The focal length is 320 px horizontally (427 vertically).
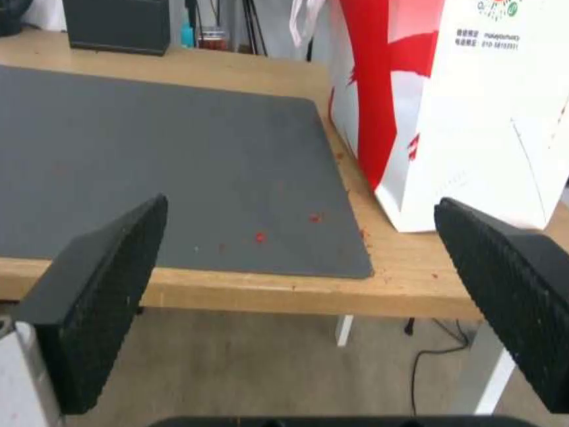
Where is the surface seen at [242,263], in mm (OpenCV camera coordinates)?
(-39, 34, 291)

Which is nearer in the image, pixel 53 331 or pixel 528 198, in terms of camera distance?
pixel 53 331

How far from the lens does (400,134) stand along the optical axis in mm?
330

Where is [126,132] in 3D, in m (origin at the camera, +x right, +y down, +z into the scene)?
(-0.221, -0.086, 0.441)

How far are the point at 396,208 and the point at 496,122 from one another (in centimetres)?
11.0

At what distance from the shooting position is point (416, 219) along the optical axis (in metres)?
0.35

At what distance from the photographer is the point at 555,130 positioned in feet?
1.07

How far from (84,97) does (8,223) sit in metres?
0.27

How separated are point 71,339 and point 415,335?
1.56 meters

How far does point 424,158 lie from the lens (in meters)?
0.33

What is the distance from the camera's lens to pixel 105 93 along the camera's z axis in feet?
1.73

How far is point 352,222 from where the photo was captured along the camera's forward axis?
357 mm

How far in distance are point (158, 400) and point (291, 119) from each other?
0.89 meters

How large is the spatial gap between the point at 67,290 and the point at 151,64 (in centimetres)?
70.1

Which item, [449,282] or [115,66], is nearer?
[449,282]

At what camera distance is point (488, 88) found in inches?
11.86

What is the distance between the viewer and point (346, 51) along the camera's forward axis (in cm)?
38.3

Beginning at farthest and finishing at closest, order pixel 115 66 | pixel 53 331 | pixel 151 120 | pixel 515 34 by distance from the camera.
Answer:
pixel 115 66, pixel 151 120, pixel 515 34, pixel 53 331

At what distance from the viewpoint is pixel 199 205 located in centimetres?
34.2

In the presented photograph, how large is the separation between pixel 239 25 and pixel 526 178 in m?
2.88

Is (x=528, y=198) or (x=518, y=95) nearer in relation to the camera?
(x=518, y=95)

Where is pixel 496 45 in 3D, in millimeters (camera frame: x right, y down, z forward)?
(188, -112, 287)

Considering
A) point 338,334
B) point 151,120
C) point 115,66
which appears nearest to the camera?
point 151,120
